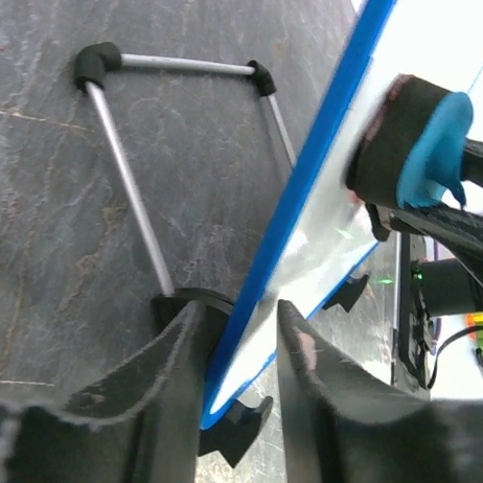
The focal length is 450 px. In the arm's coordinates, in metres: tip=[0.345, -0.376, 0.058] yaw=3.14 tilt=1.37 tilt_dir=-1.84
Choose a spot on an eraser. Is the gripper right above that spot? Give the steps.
Eraser: pixel (422, 146)
Where the gripper would land: (143, 326)
Offset right in the picture ≈ -0.004 m
Offset up in the picture ≈ 0.034 m
Picture right, in the arm's axes = (cos(yaw), sin(yaw)) = (cos(3.14), sin(3.14)) = (-1.000, 0.002)
Picture up, in the arm's axes = (-sin(yaw), cos(yaw)) = (-0.002, -1.000)
Move = offset right × picture right + offset up × picture up = -0.004 × (-1.000, 0.002) + 0.034 × (-0.002, -1.000) = (0.004, -0.034) m
New position = tip + move = (0.345, -0.376) + (0.004, -0.034) = (0.349, -0.410) m
Distance to move = √(0.004² + (-0.034)²) = 0.034 m
Lined up (within 0.02 m)? 0.034 ≥ 0.02, so no
